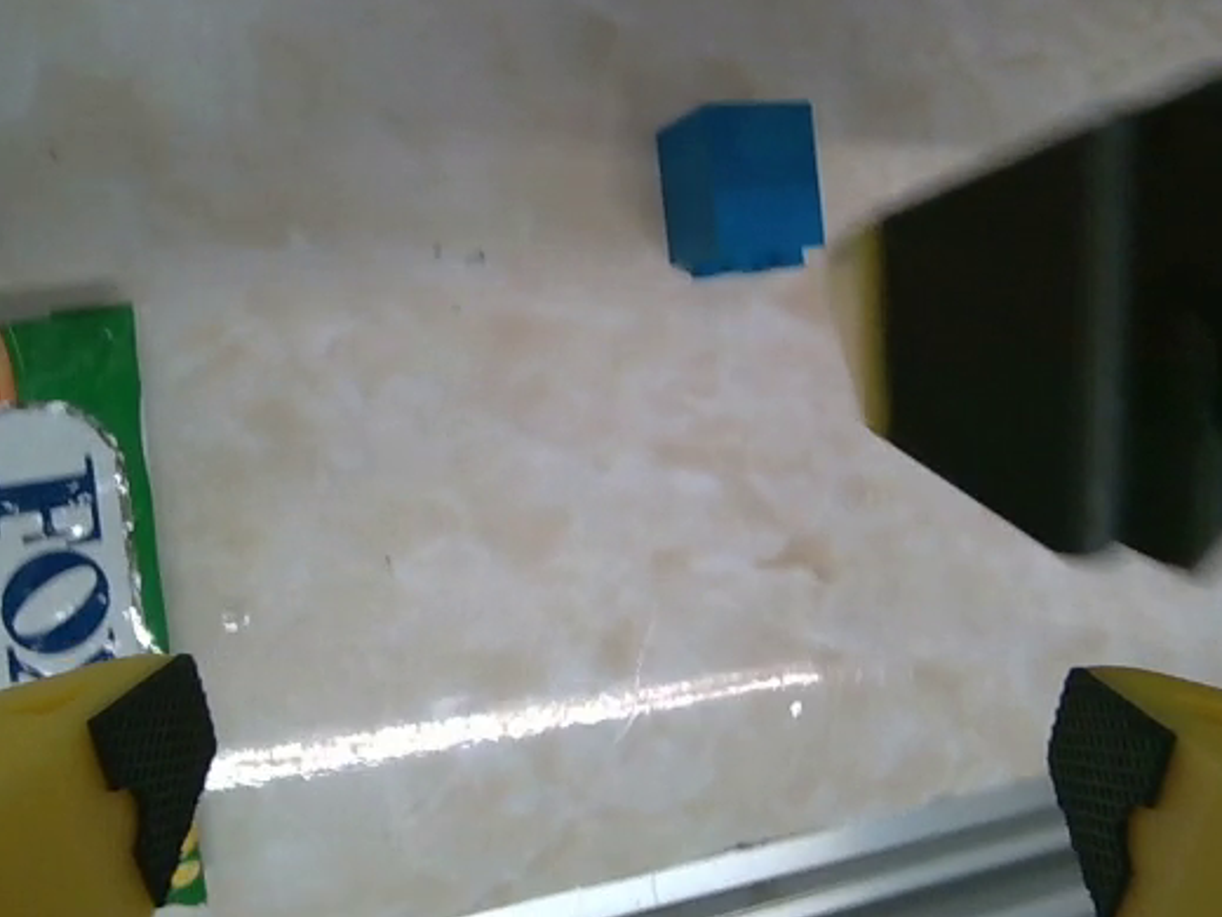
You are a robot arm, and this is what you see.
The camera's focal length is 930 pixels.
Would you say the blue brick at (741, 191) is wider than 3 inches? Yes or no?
No.
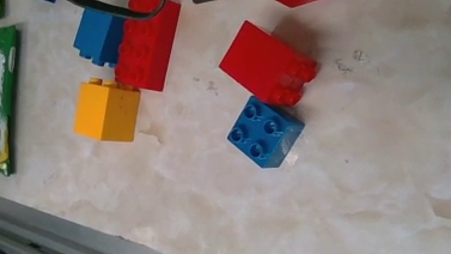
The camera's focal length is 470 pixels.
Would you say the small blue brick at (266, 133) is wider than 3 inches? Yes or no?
No.
